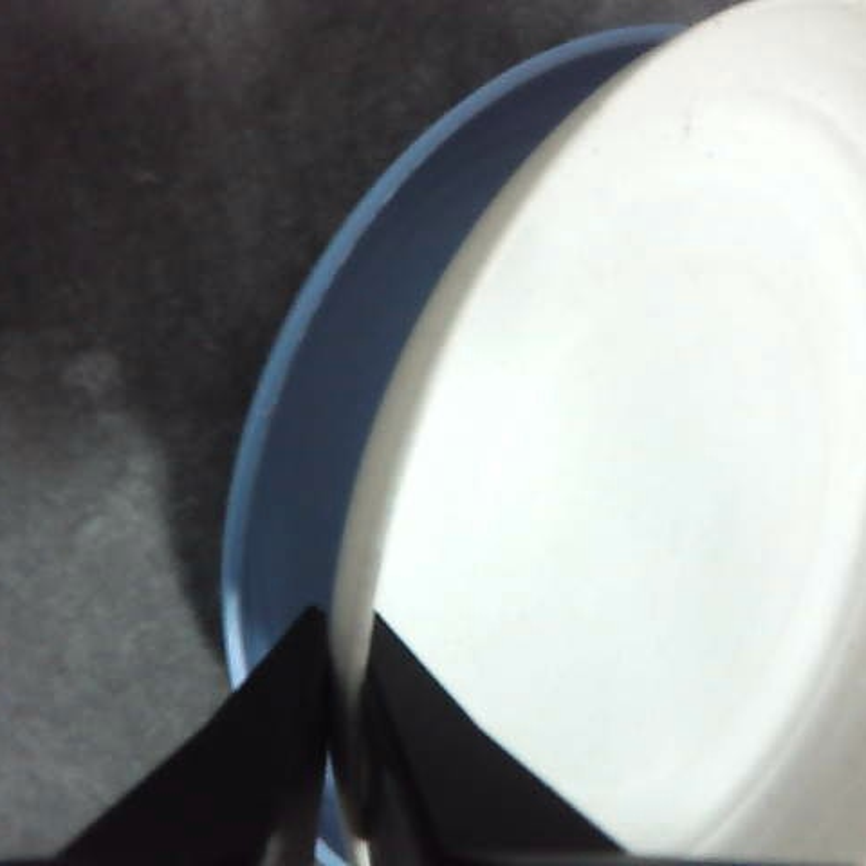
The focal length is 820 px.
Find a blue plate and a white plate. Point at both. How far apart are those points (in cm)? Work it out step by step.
Blue plate: at (313, 399), depth ≈ 14.9 cm
White plate: at (654, 469), depth ≈ 15.3 cm
Difference in the image plane ≈ 6.5 cm
Depth difference = 15.3 - 14.9 = 0.4 cm
Straight-line distance = sqrt(difference in the image plane^2 + depth difference^2) = sqrt(6.5^2 + 0.4^2) = 6.5 cm
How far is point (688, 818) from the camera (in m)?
0.192
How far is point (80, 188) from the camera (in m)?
0.142
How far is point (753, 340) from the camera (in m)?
0.163
